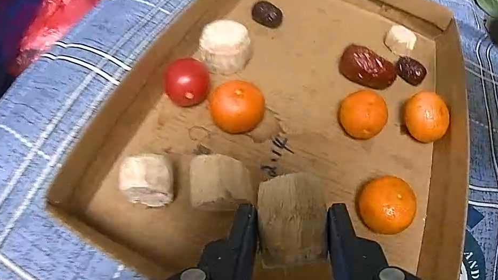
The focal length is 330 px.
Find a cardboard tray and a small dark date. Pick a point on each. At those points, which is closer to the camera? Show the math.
Cardboard tray: at (331, 4), depth ~ 31.0 cm
Small dark date: at (361, 65), depth ~ 23.4 cm
Comparison: 23.4 < 31.0
Closer: small dark date
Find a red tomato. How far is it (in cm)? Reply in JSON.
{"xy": [185, 82], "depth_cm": 19.3}
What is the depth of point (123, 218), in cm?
16.1
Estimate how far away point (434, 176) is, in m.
0.211
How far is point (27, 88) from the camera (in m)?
0.182
